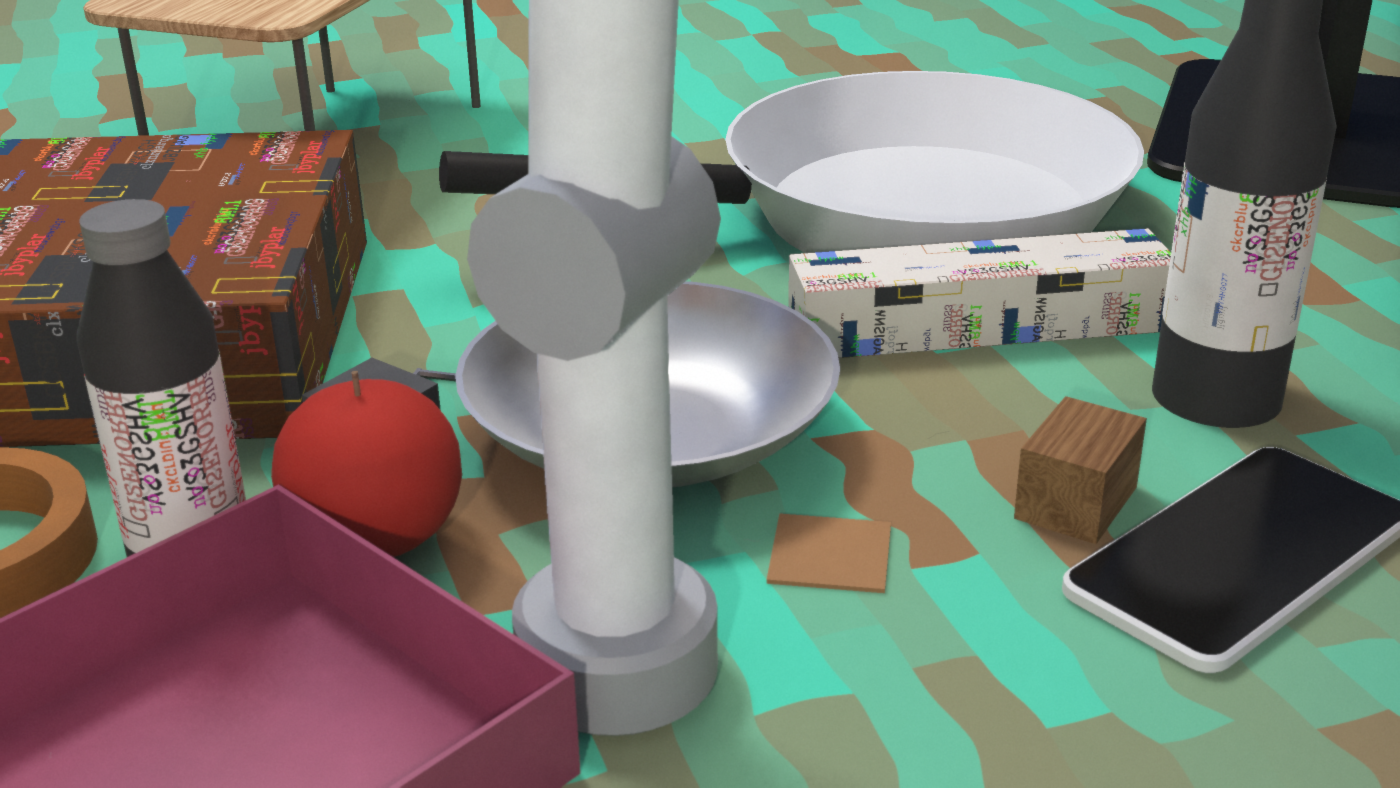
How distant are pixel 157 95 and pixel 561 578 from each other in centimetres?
73.9

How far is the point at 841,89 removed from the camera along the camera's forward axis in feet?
3.406

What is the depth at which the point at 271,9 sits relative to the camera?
904 mm

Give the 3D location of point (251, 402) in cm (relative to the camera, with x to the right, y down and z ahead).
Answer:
(-20.4, 0.4, 74.0)

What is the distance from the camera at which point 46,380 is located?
0.730 meters

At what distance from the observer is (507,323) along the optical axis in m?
0.506

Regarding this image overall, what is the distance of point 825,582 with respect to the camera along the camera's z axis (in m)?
0.646

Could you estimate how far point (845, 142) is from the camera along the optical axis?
103.8 cm

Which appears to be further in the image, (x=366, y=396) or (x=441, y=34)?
(x=441, y=34)

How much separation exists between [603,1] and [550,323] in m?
0.101

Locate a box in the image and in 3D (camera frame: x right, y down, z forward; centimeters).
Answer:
(983, 292), at (14.0, -5.0, 80.3)

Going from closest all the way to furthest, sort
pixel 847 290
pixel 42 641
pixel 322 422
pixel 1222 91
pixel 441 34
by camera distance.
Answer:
pixel 42 641 < pixel 322 422 < pixel 1222 91 < pixel 847 290 < pixel 441 34

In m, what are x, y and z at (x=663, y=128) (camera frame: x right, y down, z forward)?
(-0.011, -0.079, 0.483)

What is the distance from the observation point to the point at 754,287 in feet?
2.889

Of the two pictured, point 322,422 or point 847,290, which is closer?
point 322,422

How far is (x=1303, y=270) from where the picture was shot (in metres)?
0.718

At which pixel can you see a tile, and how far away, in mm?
(830, 553), 663 mm

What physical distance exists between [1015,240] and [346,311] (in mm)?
352

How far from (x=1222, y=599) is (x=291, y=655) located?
354mm
